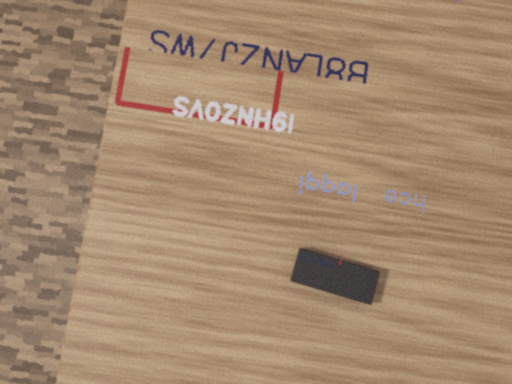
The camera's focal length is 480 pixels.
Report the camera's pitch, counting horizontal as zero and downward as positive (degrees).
85
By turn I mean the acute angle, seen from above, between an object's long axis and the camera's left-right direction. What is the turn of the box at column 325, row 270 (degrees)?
16
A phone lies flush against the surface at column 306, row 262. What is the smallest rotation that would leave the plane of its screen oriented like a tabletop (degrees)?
0
